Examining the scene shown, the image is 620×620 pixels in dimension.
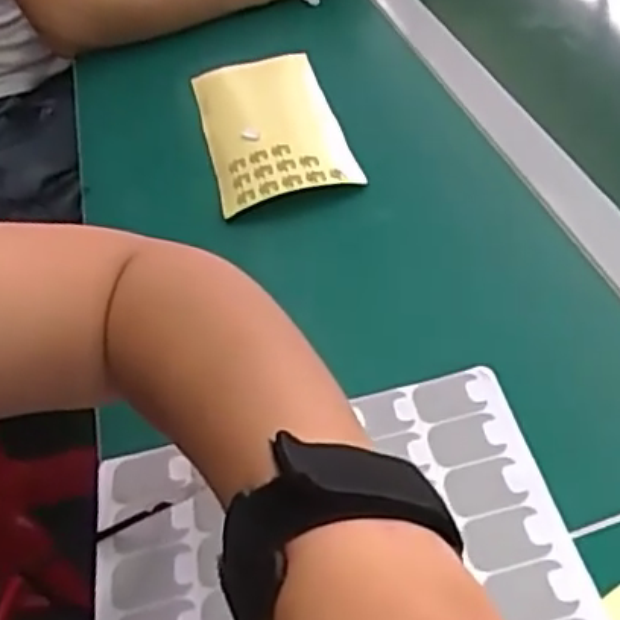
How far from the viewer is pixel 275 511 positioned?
0.228 metres

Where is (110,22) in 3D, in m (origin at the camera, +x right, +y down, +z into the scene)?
(-0.188, -0.273, 0.792)

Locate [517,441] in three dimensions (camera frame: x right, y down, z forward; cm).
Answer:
(9.7, 6.0, 39.8)

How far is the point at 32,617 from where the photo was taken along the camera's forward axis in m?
1.096

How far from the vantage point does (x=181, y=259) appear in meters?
0.343

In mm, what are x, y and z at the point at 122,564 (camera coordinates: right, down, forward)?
(-80, 108, 390)

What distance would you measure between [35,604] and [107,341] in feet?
2.897

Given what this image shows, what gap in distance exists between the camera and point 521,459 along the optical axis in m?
0.391

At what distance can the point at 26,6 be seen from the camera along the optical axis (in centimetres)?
80.1

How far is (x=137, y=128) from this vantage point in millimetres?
829

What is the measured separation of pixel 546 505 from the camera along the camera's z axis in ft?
1.228

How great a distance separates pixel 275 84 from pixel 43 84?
32.8 cm

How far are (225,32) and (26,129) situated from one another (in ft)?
0.908

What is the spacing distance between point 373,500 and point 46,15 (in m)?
0.712

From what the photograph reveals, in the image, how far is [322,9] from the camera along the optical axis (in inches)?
32.22

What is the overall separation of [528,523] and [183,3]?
2.044ft

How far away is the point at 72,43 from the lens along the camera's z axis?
0.808 m
